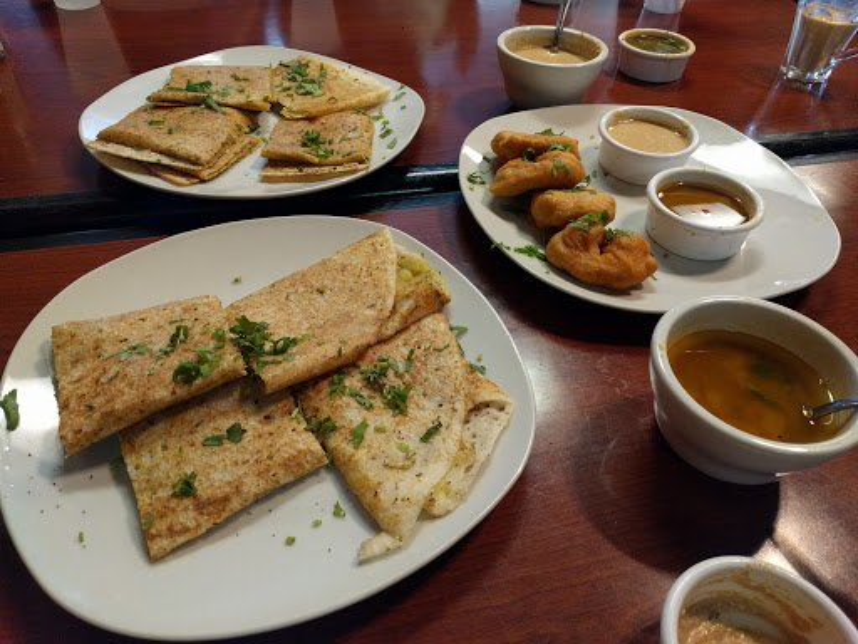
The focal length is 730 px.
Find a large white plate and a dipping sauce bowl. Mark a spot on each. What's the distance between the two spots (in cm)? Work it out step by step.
Large white plate: pixel (677, 277), depth ≈ 46.2 cm
Dipping sauce bowl: pixel (701, 217), depth ≈ 47.8 cm
Gap across the image ≈ 4.6 cm
Depth gap = 47.8 - 46.2 = 1.6 cm
Straight-line distance = √(gap across the image² + depth gap²) = √(4.6² + 1.6²) = 4.9 cm
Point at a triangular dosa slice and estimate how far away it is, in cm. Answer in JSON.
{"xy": [394, 423], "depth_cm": 37.1}
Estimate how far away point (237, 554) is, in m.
0.330
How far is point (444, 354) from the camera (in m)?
0.392
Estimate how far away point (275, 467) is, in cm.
34.7
